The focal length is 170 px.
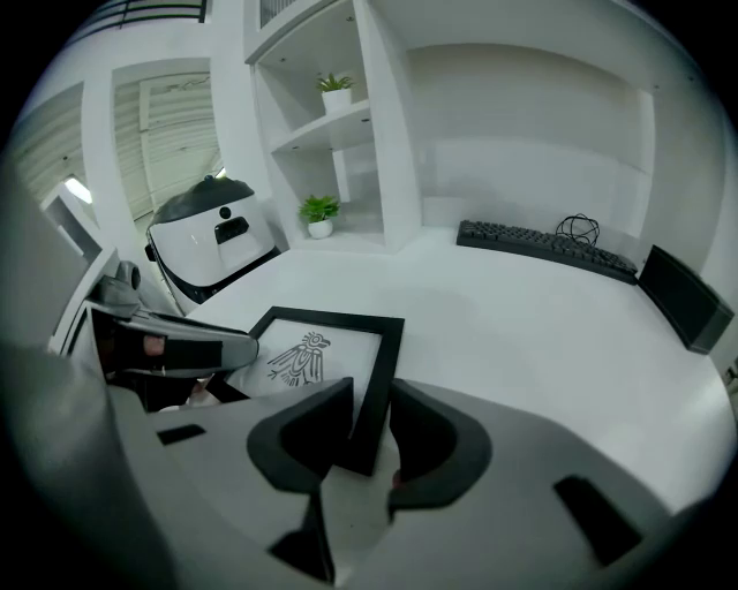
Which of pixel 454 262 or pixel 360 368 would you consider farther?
pixel 454 262

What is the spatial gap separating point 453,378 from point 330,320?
0.120 meters

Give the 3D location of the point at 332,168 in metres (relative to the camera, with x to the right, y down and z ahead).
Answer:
(-0.124, -0.392, 0.467)

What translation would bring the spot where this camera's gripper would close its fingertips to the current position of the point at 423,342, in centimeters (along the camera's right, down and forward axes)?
(5.2, -1.0, 4.0)

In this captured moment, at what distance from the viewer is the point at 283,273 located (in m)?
0.305

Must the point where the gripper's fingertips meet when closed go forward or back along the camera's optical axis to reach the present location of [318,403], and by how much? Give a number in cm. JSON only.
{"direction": "back", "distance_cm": 3.4}

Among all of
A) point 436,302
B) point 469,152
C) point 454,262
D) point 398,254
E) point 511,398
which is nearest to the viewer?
point 511,398

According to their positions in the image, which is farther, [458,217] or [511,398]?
[458,217]

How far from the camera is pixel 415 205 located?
0.379 m

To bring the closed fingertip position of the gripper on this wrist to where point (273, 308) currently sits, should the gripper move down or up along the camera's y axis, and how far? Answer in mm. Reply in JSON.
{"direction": "up", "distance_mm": 36}

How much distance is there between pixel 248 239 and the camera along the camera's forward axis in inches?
27.40

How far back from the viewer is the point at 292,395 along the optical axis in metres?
0.076

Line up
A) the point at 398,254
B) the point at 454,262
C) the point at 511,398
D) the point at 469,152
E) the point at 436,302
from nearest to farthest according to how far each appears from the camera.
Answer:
the point at 511,398 < the point at 436,302 < the point at 454,262 < the point at 398,254 < the point at 469,152

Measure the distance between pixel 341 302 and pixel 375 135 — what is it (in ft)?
0.810

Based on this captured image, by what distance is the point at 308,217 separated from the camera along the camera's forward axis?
1.284 ft

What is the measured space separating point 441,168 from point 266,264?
530 millimetres

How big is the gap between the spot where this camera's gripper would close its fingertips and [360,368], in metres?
0.015

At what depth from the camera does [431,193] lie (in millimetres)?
466

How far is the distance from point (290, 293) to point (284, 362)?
5.28 inches

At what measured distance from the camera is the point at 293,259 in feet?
1.191

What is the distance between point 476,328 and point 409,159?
1.129 ft

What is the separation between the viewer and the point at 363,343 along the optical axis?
0.462 ft

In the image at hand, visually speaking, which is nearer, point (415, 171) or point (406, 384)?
point (406, 384)

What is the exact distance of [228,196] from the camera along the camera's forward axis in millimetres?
565

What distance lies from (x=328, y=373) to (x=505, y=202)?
0.555 metres

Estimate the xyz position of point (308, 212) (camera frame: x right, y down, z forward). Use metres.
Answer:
(-0.152, -0.194, 0.378)

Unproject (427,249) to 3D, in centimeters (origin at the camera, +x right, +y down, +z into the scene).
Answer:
(10.5, -8.6, 32.1)
